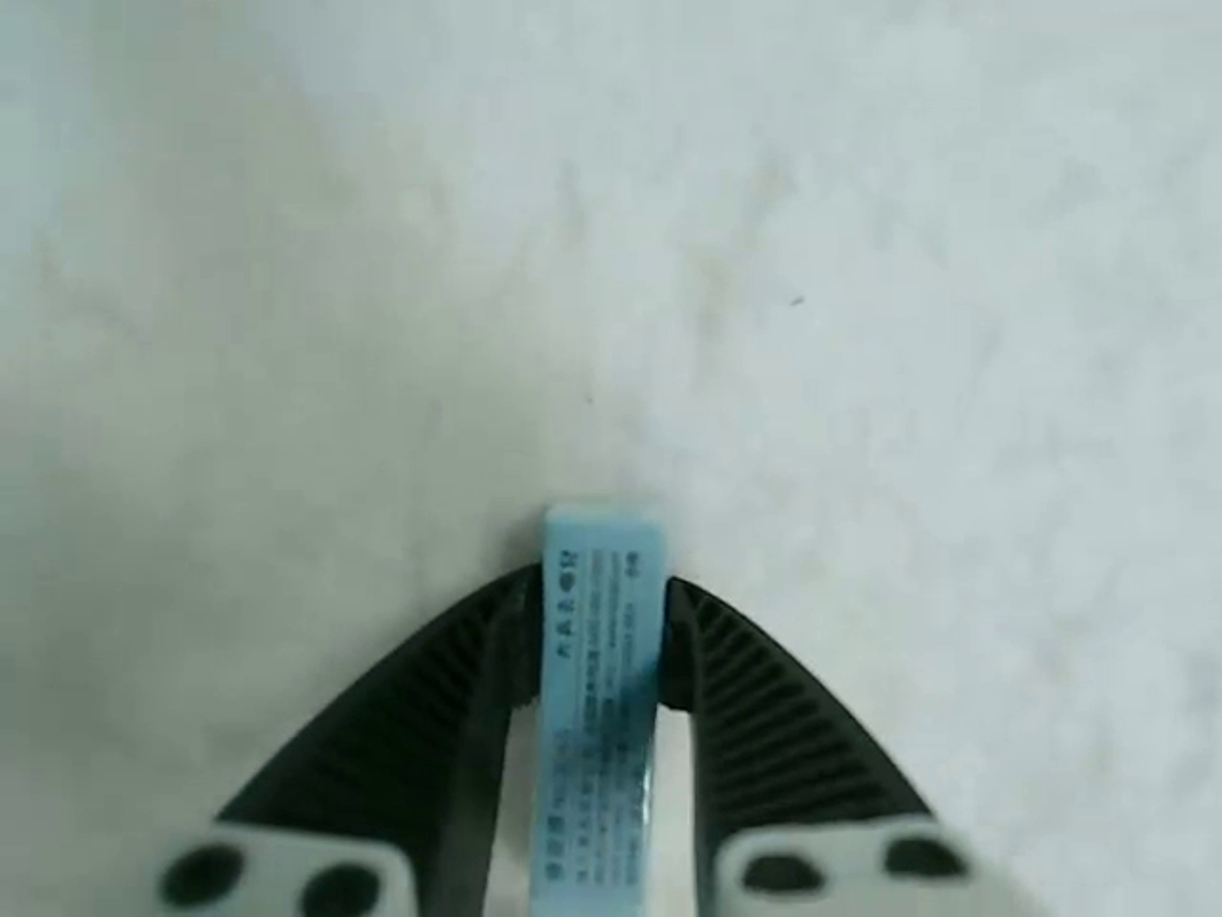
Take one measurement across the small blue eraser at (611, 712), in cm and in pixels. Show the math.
Actual size ≈ 1.6 cm
Opposite edges: (541, 709), (655, 715)
Size in the image = √((655 − 541)² + (715 − 709)²) = 114 px
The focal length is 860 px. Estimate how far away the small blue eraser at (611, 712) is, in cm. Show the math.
Depth = focal length × actual size / size in the image = 860 × 1.6 / 114 = 12.1 cm
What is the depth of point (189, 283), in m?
0.128
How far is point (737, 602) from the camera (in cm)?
13.2
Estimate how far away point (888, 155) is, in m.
0.123
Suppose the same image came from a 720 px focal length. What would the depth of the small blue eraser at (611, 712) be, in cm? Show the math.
Depth = focal length × actual size / size in the image = 720 × 1.6 / 114 = 10.1 cm
